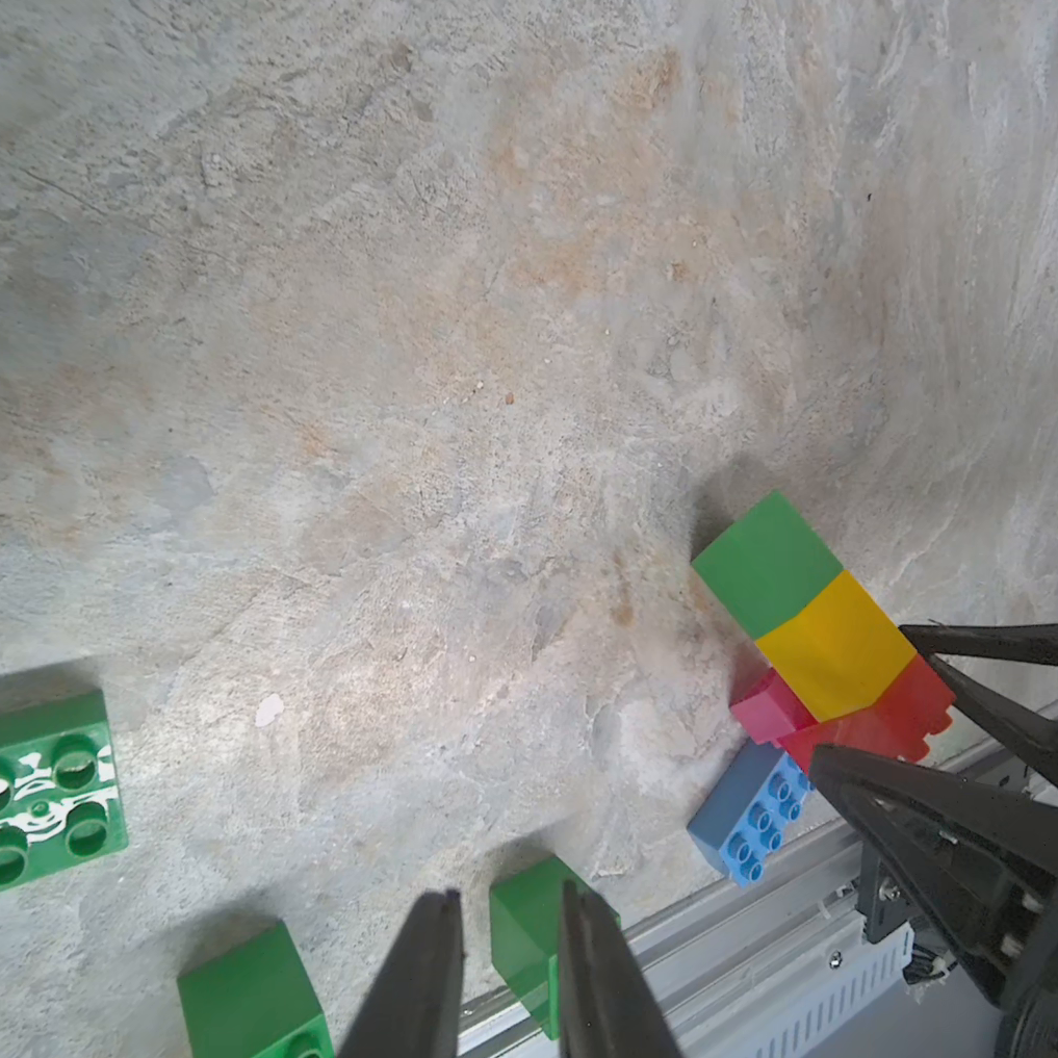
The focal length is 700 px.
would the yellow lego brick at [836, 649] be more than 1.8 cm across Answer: yep
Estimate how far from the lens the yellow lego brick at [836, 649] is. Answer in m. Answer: 0.254
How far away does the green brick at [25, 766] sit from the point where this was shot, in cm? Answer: 15.6
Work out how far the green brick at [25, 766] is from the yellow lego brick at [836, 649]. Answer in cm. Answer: 24.7
